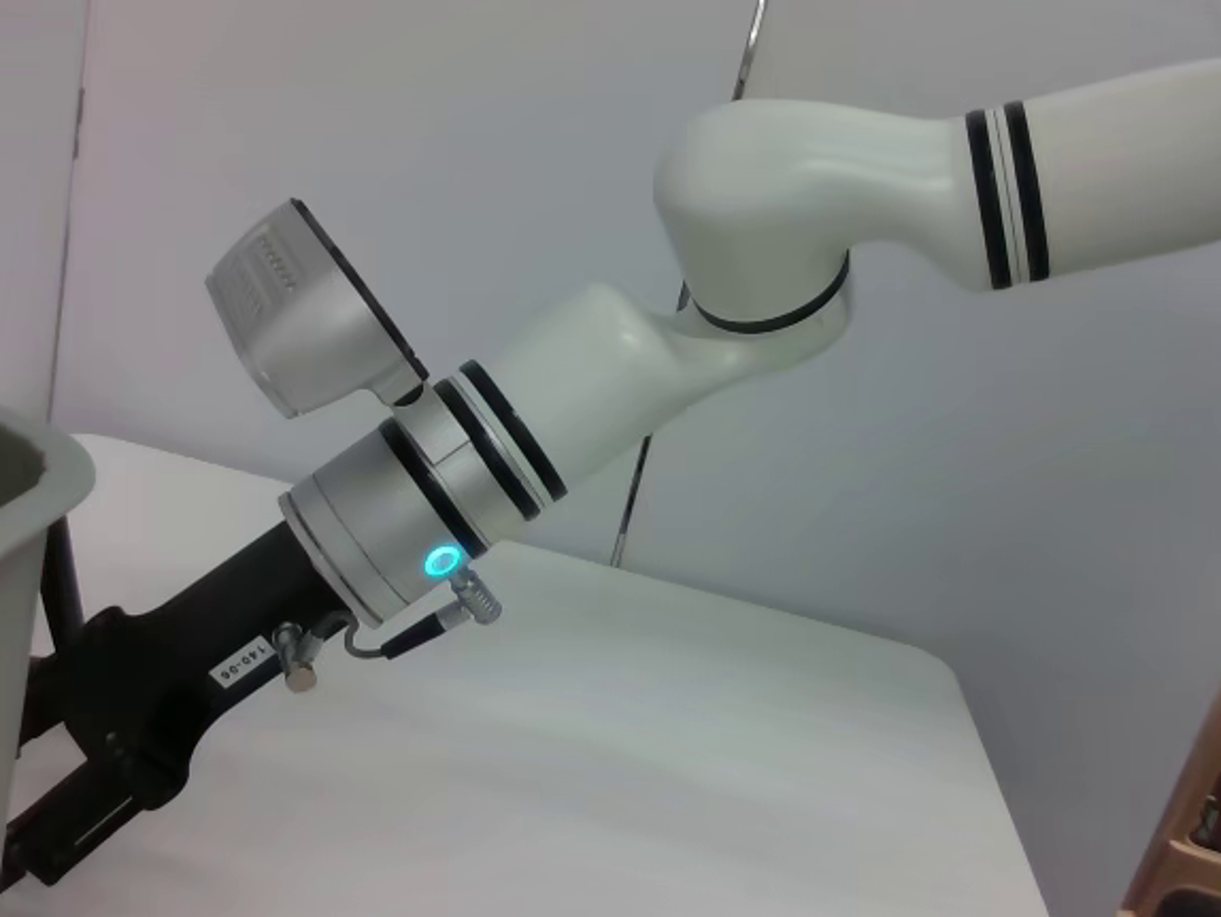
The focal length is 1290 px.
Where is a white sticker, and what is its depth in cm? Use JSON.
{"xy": [256, 652], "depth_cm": 41.9}
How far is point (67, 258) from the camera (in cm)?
81.4
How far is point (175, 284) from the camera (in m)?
0.810
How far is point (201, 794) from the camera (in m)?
0.495
